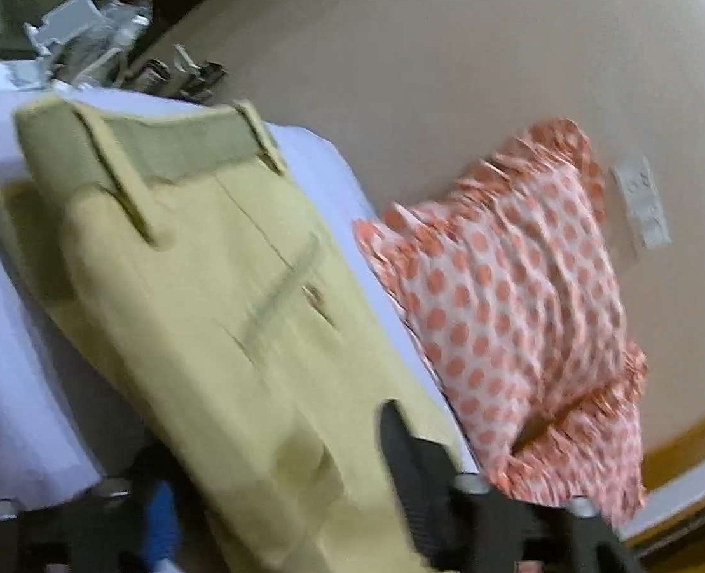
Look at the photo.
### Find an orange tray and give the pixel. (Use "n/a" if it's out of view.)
n/a

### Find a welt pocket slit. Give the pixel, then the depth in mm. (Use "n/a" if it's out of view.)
(x=278, y=294), 159 mm

